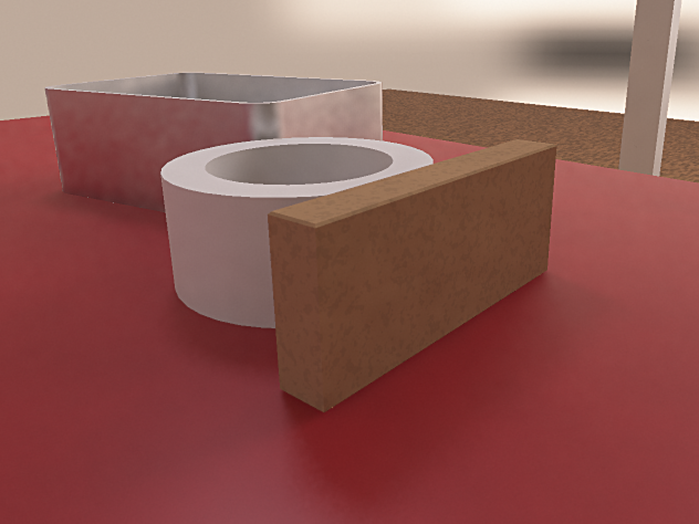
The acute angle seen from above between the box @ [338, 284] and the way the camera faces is 44°.
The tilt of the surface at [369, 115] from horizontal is 90°.
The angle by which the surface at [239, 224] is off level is 90°.
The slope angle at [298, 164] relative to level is 90°.
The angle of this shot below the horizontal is 22°.
